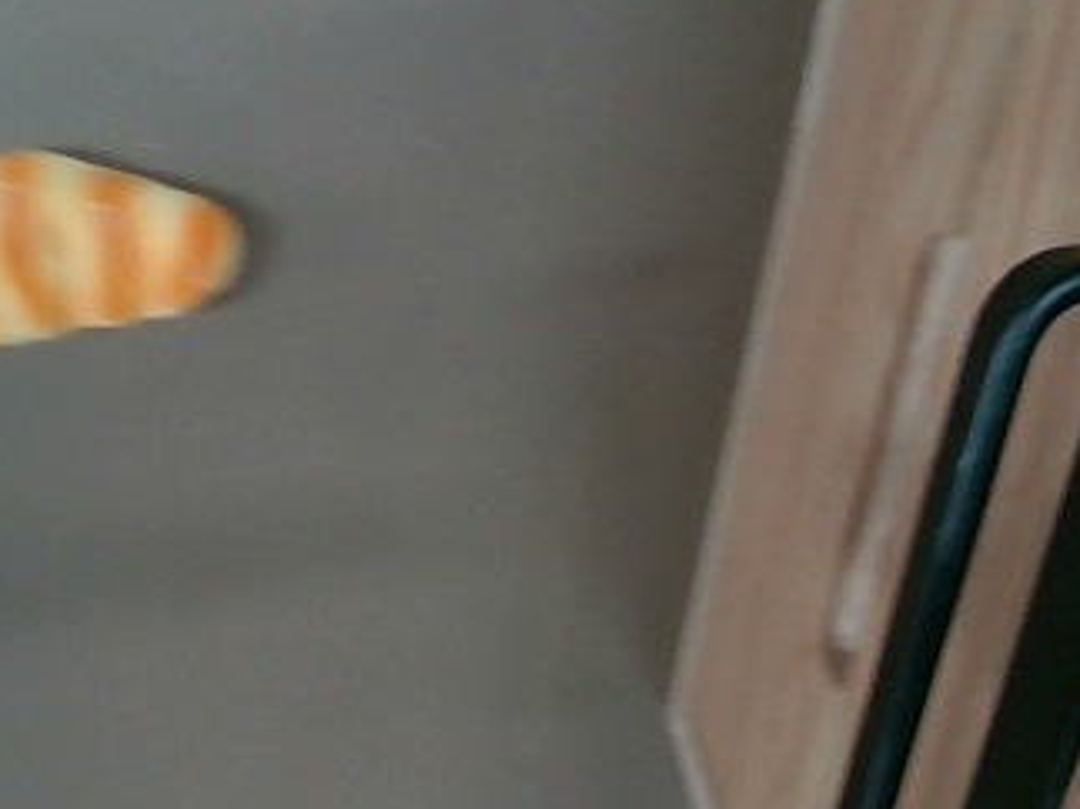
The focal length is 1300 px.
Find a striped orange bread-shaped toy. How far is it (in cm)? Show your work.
Location: (21, 249)
Edge pixels: (8, 152), (40, 339)
Span in the image = √((40 − 8)² + (339 − 152)²) = 190 px
Real span ≈ 6.2 cm
Distance = focal length × real span ÷ span in the image = 1300 × 6.2 ÷ 190 = 42.4 cm
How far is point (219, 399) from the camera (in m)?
0.484
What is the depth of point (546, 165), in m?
0.458
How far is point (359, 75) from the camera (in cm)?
44.3
